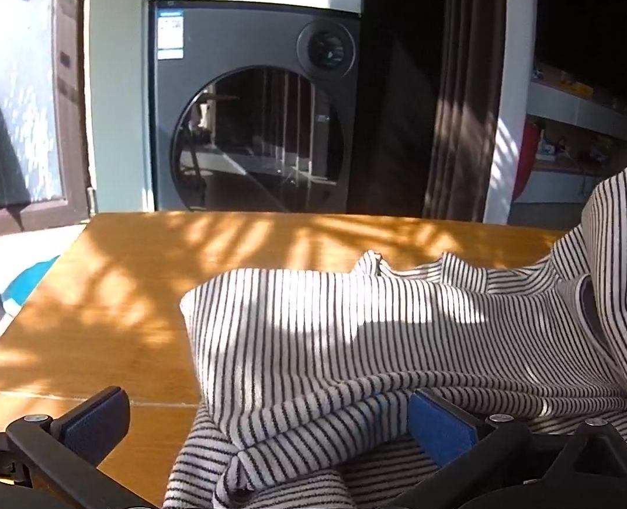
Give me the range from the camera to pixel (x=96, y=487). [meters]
0.062
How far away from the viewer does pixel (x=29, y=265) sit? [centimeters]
109.1
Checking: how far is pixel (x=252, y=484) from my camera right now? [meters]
0.125
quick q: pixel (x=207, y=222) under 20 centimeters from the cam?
no
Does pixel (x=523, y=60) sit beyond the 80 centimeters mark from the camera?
yes
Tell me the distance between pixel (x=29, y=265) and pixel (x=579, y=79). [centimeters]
315.8
